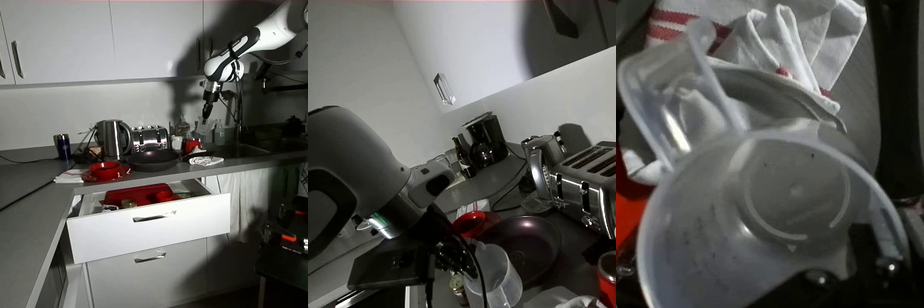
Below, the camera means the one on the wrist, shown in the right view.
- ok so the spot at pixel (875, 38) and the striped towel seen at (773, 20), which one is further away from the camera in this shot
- the striped towel seen at (773, 20)
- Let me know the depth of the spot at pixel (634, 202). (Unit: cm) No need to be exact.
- 39 cm
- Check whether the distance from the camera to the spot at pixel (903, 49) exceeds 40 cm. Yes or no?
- no
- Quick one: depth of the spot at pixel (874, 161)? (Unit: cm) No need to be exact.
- 41 cm
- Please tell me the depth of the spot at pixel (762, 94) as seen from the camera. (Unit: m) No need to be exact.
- 0.35 m
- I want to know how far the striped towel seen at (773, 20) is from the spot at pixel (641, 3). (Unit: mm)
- 102 mm
